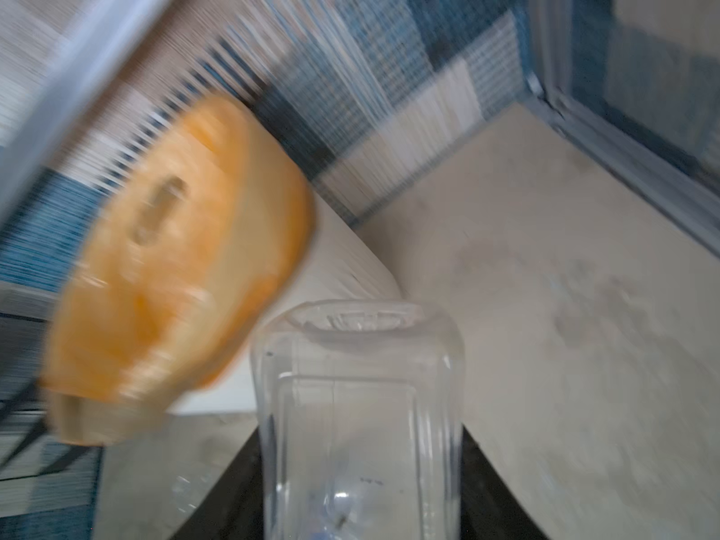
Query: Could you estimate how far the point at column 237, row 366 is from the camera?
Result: 8.5 in.
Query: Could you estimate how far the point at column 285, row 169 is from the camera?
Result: 9.0 in.
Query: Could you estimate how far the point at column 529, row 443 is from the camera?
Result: 12.2 in.
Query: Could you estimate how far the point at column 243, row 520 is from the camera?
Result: 2.4 in.
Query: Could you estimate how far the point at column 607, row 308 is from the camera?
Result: 12.4 in.
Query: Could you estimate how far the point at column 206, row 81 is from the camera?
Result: 13.2 in.
